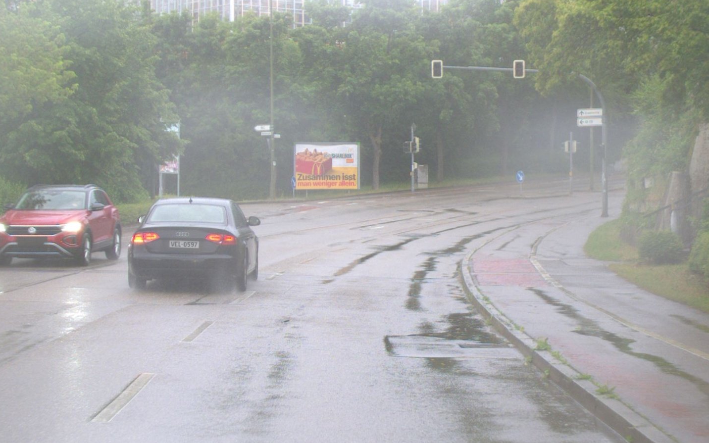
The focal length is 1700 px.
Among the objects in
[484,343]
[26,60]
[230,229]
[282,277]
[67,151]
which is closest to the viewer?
[484,343]

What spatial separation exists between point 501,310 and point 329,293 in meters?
4.24

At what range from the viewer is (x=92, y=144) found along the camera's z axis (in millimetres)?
49229

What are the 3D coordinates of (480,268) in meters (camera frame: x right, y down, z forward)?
(2.29, 0.86, 31.14)

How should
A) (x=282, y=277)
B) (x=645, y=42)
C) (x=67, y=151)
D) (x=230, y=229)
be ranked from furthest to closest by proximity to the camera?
(x=67, y=151), (x=282, y=277), (x=230, y=229), (x=645, y=42)

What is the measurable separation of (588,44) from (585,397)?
1015cm

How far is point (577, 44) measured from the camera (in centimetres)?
2199

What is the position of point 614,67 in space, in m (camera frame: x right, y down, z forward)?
(3.37, -1.98, 22.10)

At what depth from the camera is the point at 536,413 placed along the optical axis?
11984mm

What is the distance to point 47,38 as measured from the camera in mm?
40979

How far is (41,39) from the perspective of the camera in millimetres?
41139

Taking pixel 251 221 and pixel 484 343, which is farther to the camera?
pixel 251 221

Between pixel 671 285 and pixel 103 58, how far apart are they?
27.4m

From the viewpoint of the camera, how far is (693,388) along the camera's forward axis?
12.5m

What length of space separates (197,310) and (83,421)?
989 cm

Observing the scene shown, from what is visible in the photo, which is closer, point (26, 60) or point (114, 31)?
point (26, 60)

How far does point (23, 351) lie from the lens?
49.7 ft

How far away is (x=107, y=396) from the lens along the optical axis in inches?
474

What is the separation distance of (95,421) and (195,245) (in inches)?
522

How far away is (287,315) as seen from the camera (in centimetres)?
2051

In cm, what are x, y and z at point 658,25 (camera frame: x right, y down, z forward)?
(377, -242, 2115)

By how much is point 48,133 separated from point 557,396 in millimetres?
36546
